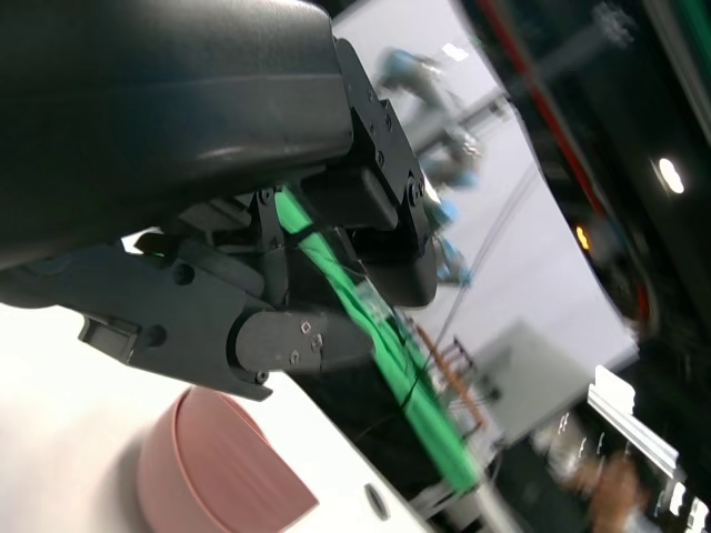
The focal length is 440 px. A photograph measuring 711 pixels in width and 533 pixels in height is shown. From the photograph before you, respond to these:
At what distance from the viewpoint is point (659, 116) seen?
2837 mm

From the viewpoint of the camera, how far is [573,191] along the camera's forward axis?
3.59 metres

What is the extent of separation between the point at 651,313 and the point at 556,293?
179.5 centimetres

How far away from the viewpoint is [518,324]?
1894 mm

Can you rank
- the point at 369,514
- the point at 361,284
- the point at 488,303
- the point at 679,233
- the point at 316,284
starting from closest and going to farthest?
the point at 369,514 → the point at 316,284 → the point at 361,284 → the point at 488,303 → the point at 679,233

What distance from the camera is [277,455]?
0.853ft

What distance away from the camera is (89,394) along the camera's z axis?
0.934ft

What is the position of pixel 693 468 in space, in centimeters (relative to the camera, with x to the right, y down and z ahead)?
(257.5, 156.6, 338.1)

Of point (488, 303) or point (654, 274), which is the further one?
point (654, 274)

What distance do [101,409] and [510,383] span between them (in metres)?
1.61

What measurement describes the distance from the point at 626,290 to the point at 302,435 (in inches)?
148.28

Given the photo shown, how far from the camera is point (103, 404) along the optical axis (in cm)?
29.0

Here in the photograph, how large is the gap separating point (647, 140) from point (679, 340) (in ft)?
5.51

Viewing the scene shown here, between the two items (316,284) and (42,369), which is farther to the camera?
(316,284)

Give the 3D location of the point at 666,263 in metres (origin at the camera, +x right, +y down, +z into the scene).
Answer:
(2.313, -0.020, 3.315)

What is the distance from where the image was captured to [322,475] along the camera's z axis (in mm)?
553

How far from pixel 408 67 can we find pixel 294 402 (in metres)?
1.51

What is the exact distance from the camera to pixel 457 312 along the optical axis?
7.626 feet

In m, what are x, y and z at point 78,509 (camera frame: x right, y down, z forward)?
(-0.149, 0.128, 0.229)

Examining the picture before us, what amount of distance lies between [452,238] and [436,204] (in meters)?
0.88

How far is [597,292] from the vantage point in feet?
7.92

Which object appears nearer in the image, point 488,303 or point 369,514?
point 369,514

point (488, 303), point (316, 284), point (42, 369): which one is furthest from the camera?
point (488, 303)
